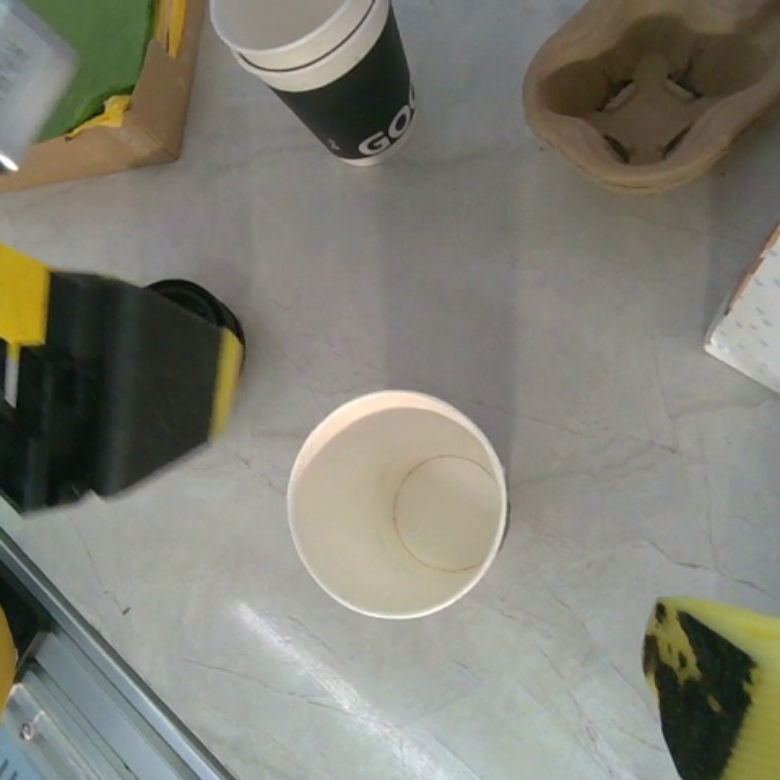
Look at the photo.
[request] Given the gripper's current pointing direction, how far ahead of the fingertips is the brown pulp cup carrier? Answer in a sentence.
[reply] The approach-axis offset between the TCP and the brown pulp cup carrier is 310 millimeters.
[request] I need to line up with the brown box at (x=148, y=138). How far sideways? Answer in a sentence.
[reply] Measured sideways from the fingers, the position of the brown box is 123 millimeters to the left.
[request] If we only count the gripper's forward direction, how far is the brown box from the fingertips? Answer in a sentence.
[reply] Along the gripper's pointing direction, the brown box lies ahead of the fingertips by 421 millimeters.
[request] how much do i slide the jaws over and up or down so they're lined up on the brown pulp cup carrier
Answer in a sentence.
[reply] To aim the arm at the brown pulp cup carrier, jog it 174 millimeters to the right and 69 millimeters up.
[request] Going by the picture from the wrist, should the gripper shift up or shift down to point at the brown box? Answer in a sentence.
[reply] In the gripper's camera frame, the direction toward the brown box is up.
